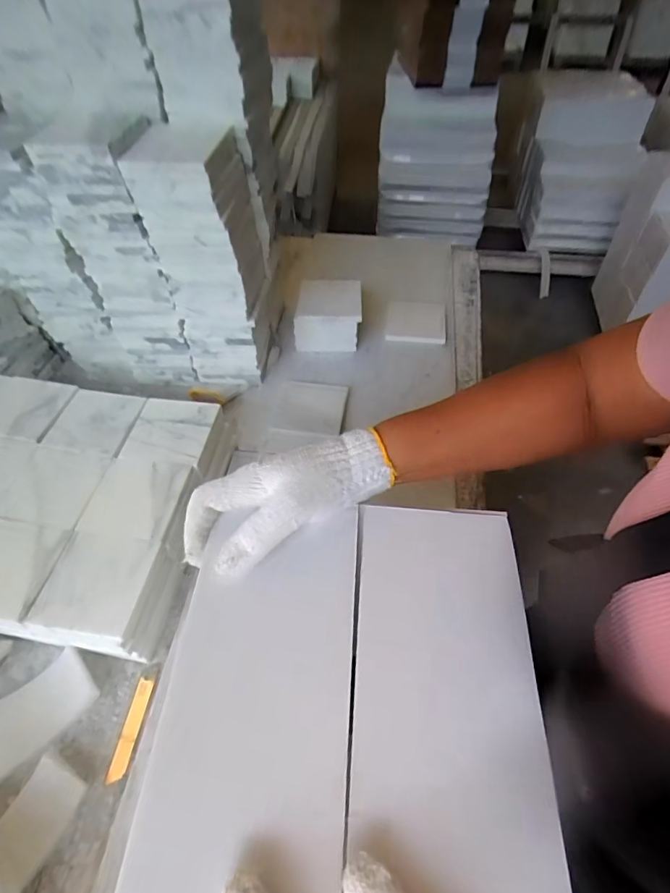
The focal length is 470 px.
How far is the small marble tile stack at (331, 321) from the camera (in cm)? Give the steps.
Endpoints: (327, 280), (327, 353)
True size ≈ 12.0 cm
Size in the image = 353 - 280 = 73 px
Distance from the camera = focal length * true size / size in the image = 470 * 12.0 / 73 = 77.3 cm
